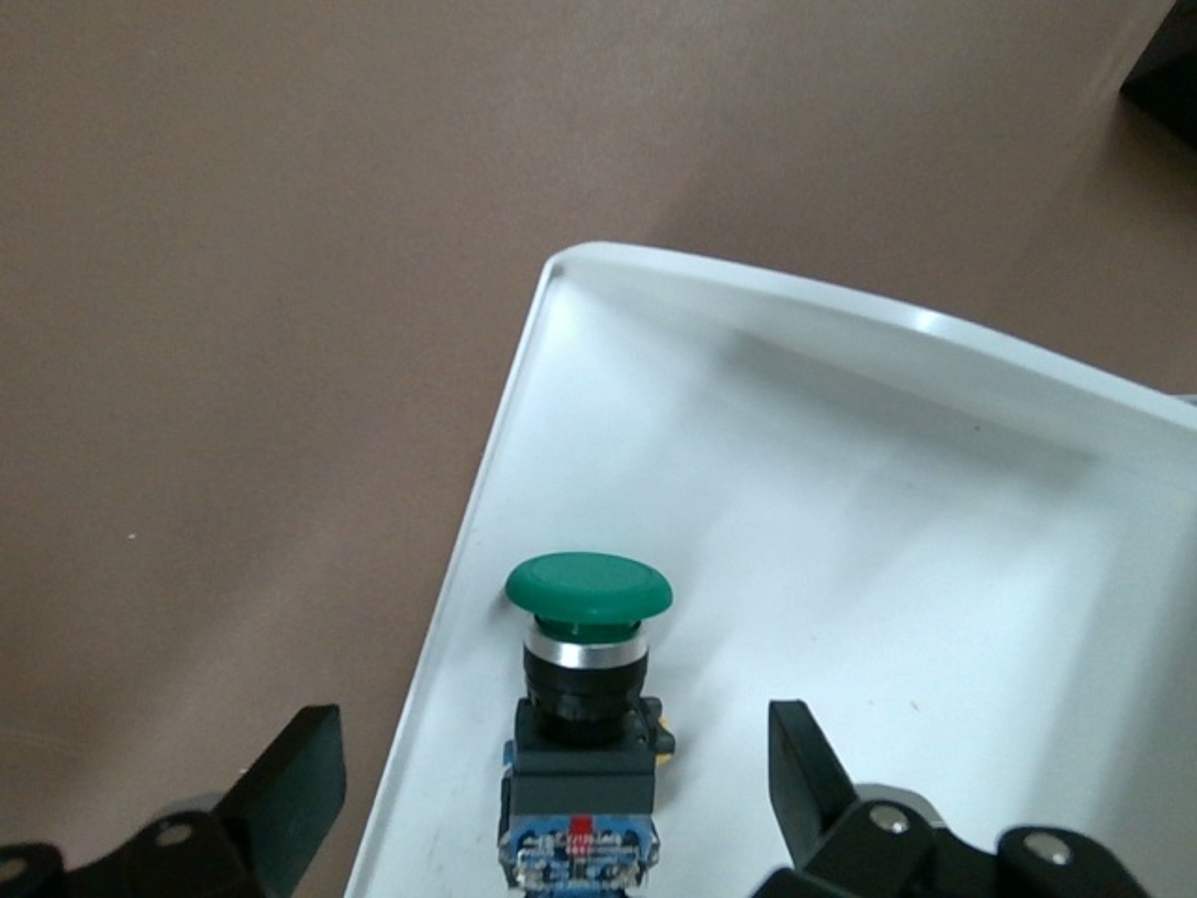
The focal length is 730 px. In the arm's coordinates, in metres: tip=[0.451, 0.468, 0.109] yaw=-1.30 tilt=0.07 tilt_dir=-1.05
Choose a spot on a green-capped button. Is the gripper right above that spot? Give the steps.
Green-capped button: at (588, 597)
Going straight down, the gripper lands at: (554, 676)
Error right in the picture ≈ 0.009 m
Error up in the picture ≈ 0.020 m
Picture right, in the arm's axes = (cos(yaw), sin(yaw)) = (cos(-1.30), sin(-1.30)) = (0.267, -0.964)
Picture up, in the arm's axes = (-sin(yaw), cos(yaw)) = (0.964, 0.267)
Move = error right × picture right + error up × picture up = 0.009 × (0.267, -0.964) + 0.020 × (0.964, 0.267) = (0.022, -0.003) m
Goal = tip + move = (0.451, 0.468) + (0.022, -0.003) = (0.473, 0.465) m
Length of the move = √(0.022² + (-0.003)²) = 0.022 m
Lined up (within 0.02 m)? 0.022 ≥ 0.02, so no
